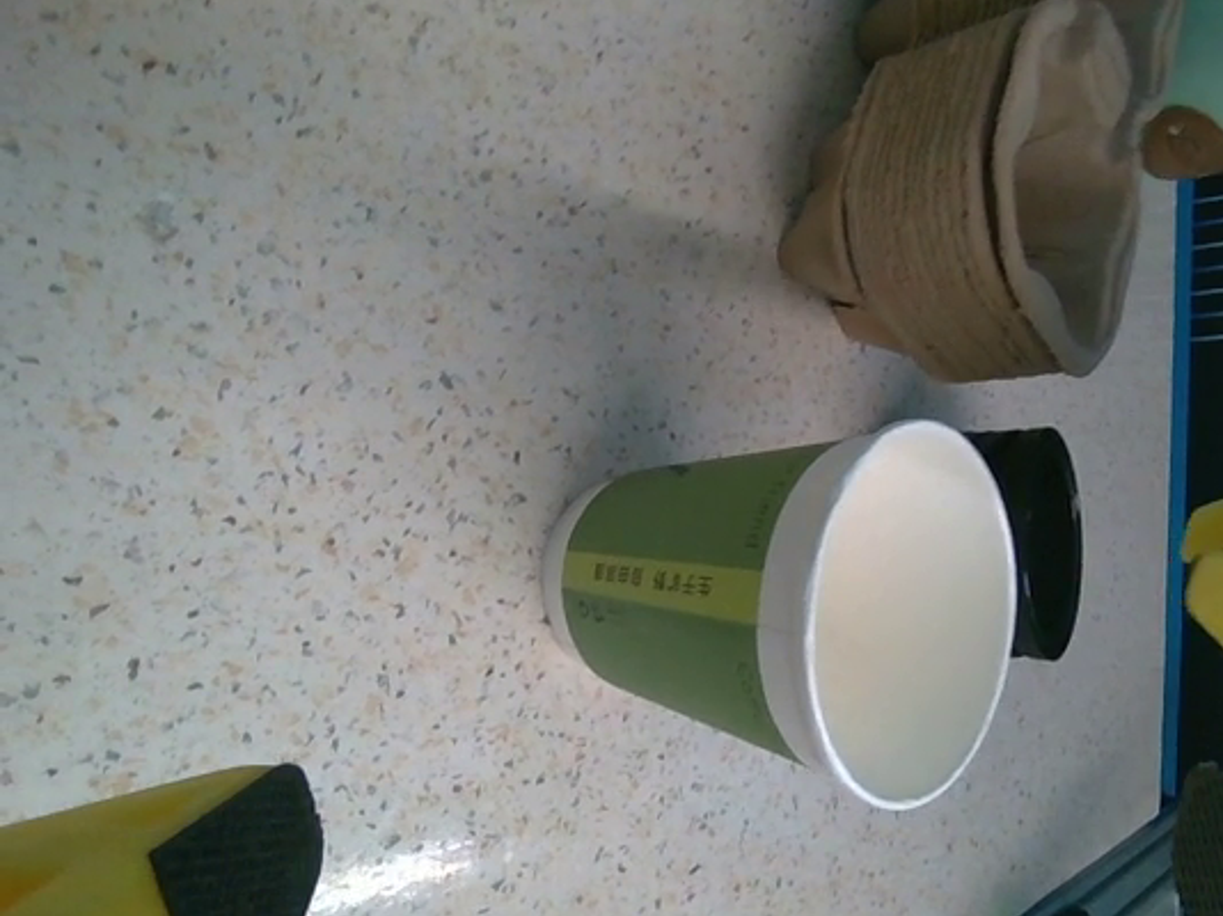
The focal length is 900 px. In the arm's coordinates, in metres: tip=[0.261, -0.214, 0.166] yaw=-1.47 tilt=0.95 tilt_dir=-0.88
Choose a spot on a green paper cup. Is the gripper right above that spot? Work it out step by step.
Green paper cup: pixel (811, 603)
Going straight down, the gripper lands at: (224, 643)
Gap right in the image ≈ 0.069 m
Gap up in the image ≈ 0.012 m
Image right, in the arm's axes = (cos(yaw), sin(yaw)) = (cos(-1.47), sin(-1.47)) = (0.101, -0.995)
Image up, in the arm's axes = (-sin(yaw), cos(yaw)) = (0.995, 0.101)
Move = gap right · image right + gap up · image up = 0.069 · (0.101, -0.995) + 0.012 · (0.995, 0.101) = (0.019, -0.067) m
New position = tip + move = (0.261, -0.214) + (0.019, -0.067) = (0.280, -0.281) m
Distance to move = √(0.019² + (-0.067)²) = 0.070 m
Lined up (within 0.02 m)? 0.070 ≥ 0.02, so no
